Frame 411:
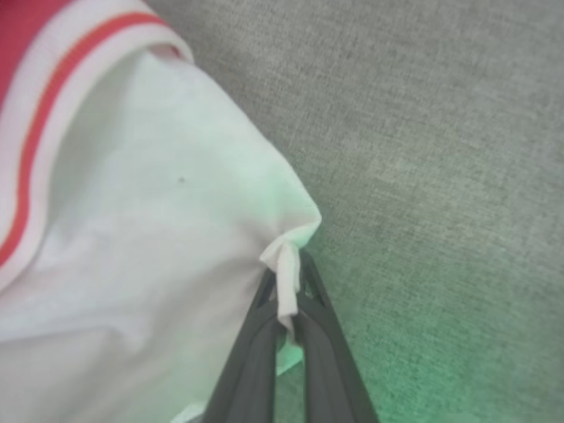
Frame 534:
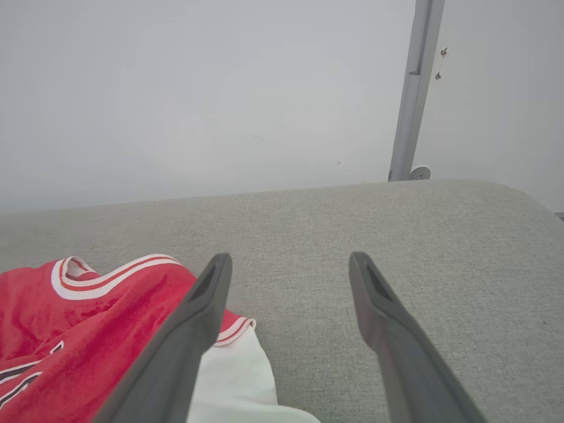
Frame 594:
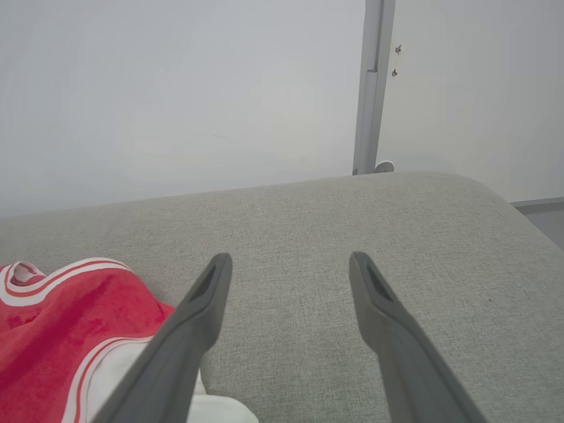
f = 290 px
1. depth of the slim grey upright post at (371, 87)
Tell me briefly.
Depth: 55.5 centimeters.
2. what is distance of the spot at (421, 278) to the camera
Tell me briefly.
25.8 centimeters, roughly.
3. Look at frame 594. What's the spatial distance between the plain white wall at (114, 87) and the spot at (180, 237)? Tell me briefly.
~30.5 centimeters
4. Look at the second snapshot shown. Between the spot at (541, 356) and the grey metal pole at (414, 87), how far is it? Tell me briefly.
approx 47.5 centimeters
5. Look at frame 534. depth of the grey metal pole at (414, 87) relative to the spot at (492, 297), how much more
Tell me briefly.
Looks like 29.1 centimeters.
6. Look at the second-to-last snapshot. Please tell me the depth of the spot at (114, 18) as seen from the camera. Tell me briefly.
That's 40.9 centimeters.
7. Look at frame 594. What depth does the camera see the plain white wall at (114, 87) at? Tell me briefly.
Approximately 45.6 centimeters.
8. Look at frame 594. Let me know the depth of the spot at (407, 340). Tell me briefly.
Around 7.0 centimeters.
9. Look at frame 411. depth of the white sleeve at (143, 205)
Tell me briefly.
I'd say 9.3 centimeters.
